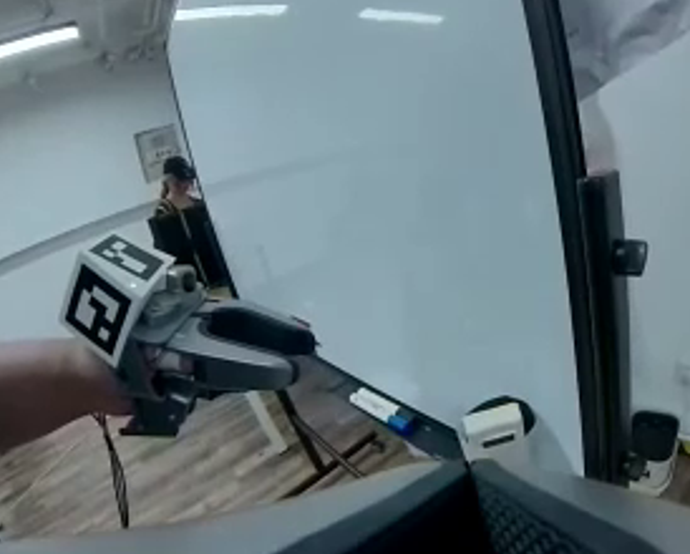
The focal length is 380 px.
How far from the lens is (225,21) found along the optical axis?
0.637 meters

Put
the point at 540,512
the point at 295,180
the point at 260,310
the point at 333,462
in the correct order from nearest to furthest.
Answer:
1. the point at 540,512
2. the point at 260,310
3. the point at 295,180
4. the point at 333,462

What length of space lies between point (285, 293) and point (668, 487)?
1.338 m

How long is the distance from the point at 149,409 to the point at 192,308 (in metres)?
0.095

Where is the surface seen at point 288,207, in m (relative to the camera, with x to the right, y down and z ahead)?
(-0.097, -0.115, 0.654)

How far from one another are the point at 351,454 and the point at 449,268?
1.512m

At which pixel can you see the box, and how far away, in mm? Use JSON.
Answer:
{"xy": [497, 424], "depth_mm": 311}

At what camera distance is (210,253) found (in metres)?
2.308

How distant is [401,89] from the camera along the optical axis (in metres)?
0.323

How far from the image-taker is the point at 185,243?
2.247 meters

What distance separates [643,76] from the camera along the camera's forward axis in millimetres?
720

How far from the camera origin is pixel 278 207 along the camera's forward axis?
69.4 centimetres

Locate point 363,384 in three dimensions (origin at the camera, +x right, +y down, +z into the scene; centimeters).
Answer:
(2.9, 19.0, 67.1)

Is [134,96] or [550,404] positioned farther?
[134,96]

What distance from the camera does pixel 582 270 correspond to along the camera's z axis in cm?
22.9

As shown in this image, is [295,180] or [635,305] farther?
[635,305]

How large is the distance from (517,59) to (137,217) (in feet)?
15.878

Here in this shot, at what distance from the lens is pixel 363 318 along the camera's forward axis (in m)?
0.563
